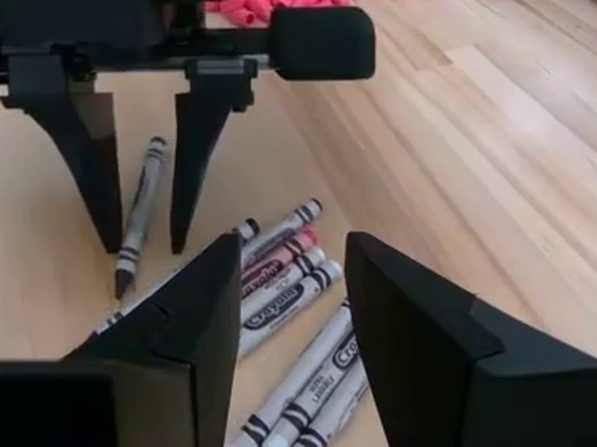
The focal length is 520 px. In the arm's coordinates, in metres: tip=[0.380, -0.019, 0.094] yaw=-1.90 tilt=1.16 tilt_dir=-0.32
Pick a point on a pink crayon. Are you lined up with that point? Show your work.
Pink crayon: pixel (302, 241)
Spot straight below the gripper: (287, 421)
Gap right in the image ≈ 0.011 m
Gap up in the image ≈ 0.077 m
Image right, in the arm's axes = (cos(yaw), sin(yaw)) = (cos(-1.90), sin(-1.90)) = (-0.323, -0.946)
Image up, in the arm's axes = (-sin(yaw), cos(yaw)) = (0.946, -0.323)
Move = gap right · image right + gap up · image up = 0.011 · (-0.323, -0.946) + 0.077 · (0.946, -0.323) = (0.069, -0.035) m
New position = tip + move = (0.380, -0.019) + (0.069, -0.035) = (0.449, -0.054) m
Length of the move = √(0.069² + (-0.035)²) = 0.077 m
Lined up (within 0.02 m)? 0.077 ≥ 0.02, so no
